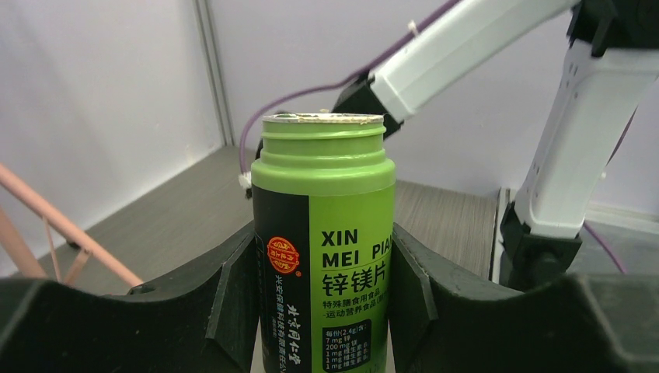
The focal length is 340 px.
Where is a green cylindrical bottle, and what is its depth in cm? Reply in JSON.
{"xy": [323, 171], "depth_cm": 9.4}
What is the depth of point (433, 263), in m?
0.09
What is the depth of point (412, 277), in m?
0.09
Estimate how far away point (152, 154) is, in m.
0.78
